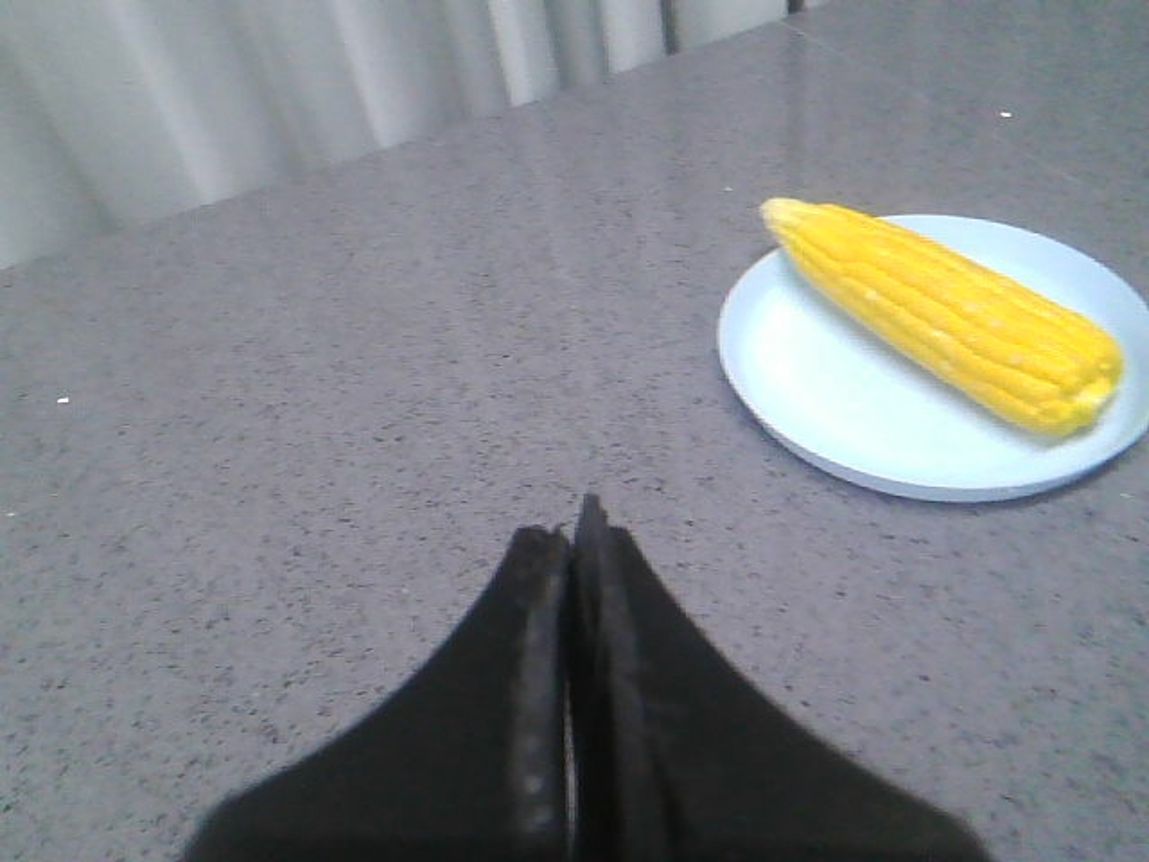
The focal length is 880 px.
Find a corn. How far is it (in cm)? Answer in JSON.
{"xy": [1024, 354], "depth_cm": 34.7}
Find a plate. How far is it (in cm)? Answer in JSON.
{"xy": [835, 394], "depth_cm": 40.0}
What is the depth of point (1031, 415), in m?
0.348
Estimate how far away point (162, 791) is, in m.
0.312
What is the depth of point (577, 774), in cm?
10.0
